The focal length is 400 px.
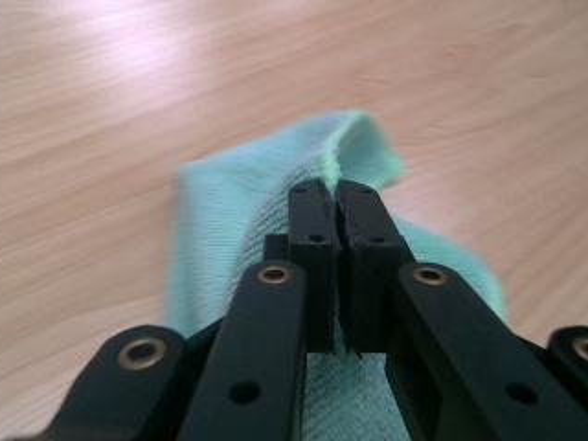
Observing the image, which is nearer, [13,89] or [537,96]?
[13,89]

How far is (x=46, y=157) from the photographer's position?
0.741 ft

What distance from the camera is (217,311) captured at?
0.598 feet

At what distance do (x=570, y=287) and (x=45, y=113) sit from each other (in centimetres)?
32.3

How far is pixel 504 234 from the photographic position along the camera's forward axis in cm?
23.3

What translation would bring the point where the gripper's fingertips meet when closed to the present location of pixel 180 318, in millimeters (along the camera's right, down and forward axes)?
(-65, 44, 76)

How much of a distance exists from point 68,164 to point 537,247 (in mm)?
274

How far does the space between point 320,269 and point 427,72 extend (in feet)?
0.881

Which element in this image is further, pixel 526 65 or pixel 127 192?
pixel 526 65

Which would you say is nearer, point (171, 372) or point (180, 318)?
point (171, 372)

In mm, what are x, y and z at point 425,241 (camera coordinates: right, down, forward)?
(74, 12, 223)

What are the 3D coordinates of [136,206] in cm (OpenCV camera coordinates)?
(-8.4, -0.7, 21.6)

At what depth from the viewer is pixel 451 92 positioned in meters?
0.291

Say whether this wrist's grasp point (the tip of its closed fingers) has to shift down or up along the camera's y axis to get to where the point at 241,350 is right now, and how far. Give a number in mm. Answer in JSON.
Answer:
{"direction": "down", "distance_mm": 17}

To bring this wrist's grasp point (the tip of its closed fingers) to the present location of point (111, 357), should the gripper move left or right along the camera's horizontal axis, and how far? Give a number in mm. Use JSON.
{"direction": "left", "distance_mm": 40}

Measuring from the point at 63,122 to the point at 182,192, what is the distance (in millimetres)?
90

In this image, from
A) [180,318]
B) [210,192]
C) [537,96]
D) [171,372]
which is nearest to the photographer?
[171,372]

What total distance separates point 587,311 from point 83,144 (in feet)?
0.979

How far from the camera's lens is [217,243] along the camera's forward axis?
20.1 cm

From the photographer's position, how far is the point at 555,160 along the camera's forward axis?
0.883 ft

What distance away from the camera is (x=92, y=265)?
0.646 feet

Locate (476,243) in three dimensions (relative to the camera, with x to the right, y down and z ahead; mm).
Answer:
(105, 13, 227)

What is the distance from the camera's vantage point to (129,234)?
0.208 m

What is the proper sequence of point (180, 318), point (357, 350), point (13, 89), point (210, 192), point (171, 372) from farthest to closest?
1. point (13, 89)
2. point (210, 192)
3. point (180, 318)
4. point (357, 350)
5. point (171, 372)

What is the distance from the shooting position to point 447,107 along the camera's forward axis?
283mm

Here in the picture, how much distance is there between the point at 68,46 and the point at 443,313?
0.304m

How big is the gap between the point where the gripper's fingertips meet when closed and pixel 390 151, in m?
0.156
